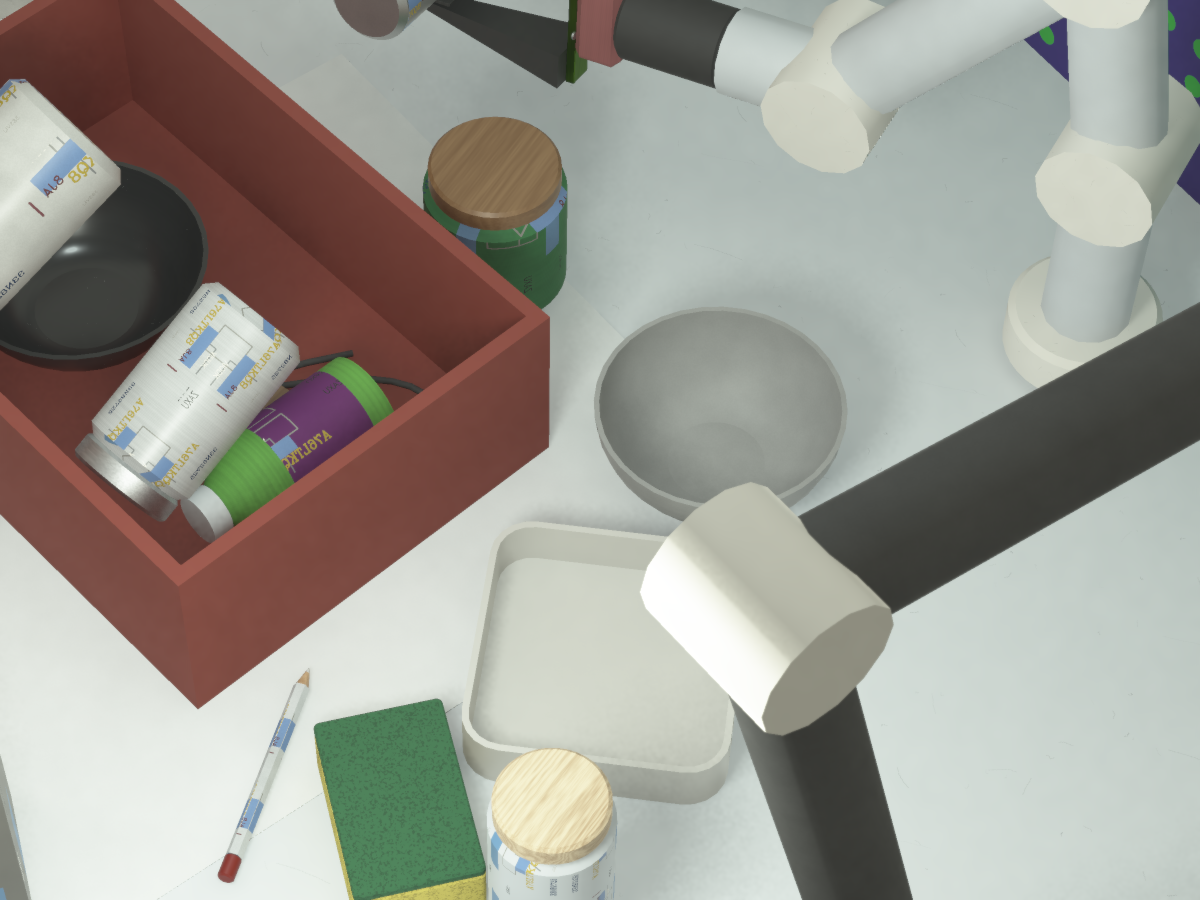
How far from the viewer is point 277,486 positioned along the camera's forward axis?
1.75 metres

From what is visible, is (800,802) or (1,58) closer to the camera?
(800,802)

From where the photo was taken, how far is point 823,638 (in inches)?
42.48

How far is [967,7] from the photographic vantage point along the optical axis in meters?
1.70

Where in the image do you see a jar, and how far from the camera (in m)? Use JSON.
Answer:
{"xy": [187, 401], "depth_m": 1.714}

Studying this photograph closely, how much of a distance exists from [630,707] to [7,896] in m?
0.35

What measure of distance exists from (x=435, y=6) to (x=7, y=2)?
112.1 cm

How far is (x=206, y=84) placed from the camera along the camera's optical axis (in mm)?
1888

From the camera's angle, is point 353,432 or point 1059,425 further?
point 353,432

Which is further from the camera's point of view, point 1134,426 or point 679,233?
point 679,233

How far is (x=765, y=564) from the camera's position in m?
1.09

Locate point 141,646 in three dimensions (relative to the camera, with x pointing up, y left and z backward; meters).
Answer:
(-0.107, 0.250, -1.742)

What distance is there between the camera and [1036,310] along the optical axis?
186.0 centimetres

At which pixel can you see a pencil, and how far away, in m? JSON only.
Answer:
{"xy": [264, 780], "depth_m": 1.694}

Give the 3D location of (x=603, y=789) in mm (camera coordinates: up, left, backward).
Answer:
(-163, -2, -1529)

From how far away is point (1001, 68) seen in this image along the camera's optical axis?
2.02m

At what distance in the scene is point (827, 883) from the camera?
1.30 m

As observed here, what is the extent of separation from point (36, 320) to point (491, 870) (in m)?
0.51

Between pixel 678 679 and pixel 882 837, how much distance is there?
461 mm
